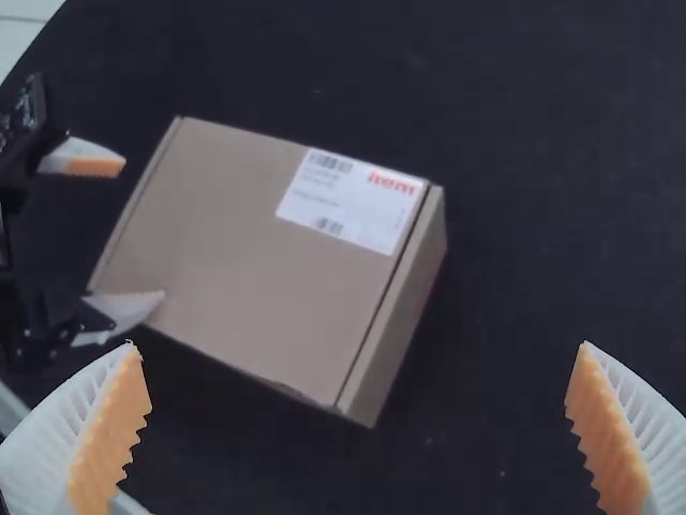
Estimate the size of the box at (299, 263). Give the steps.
Real span ≈ 19.0 cm
Opposite edges: (132, 194), (420, 313)
Span in pixels = √((420 − 132)² + (313 − 194)²) = 312 px
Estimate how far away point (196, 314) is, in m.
0.302
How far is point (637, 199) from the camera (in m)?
0.375
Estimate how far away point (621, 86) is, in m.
0.410
